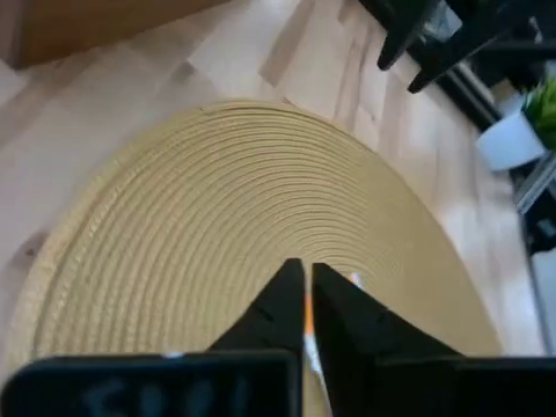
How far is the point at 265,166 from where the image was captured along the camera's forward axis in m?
0.247

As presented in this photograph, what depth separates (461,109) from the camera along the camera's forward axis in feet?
1.821

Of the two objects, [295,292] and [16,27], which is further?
[16,27]

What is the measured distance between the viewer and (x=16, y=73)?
0.171 m

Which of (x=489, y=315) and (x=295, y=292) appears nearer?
(x=295, y=292)

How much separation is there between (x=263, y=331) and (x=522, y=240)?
53.6 cm

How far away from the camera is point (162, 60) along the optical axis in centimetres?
23.0

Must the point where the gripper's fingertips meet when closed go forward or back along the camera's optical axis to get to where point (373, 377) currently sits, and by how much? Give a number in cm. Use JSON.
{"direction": "back", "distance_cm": 5.0}

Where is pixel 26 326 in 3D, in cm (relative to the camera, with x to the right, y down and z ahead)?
(-9.2, 4.3, 13.5)

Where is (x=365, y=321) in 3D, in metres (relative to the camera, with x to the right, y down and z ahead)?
(0.016, 0.021, 0.070)

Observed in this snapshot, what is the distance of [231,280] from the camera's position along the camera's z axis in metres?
0.194

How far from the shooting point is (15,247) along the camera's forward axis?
0.143 metres

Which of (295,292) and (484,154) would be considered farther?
(484,154)

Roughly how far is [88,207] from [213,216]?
0.063m

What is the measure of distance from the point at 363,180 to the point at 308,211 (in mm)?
80

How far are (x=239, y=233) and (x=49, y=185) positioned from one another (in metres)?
0.095

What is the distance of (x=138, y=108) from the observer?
205 millimetres

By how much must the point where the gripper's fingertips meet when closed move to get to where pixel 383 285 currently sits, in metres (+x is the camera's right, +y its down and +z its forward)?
(0.066, 0.035, 0.160)

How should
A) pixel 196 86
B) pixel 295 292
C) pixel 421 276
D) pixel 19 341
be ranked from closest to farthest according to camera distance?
pixel 295 292, pixel 19 341, pixel 196 86, pixel 421 276

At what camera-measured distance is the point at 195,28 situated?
0.860 ft

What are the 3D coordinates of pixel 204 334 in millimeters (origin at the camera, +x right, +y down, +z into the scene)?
(-34, 59, 174)

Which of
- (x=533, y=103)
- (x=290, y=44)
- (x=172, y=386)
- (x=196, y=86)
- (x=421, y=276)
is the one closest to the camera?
(x=172, y=386)

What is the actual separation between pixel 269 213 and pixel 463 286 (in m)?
0.218

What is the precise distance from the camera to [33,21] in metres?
0.156

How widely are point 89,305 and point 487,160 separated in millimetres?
539

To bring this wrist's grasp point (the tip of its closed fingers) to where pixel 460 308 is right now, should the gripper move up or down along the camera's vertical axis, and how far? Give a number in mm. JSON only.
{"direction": "down", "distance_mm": 66}

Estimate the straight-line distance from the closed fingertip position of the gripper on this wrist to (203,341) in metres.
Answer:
0.087
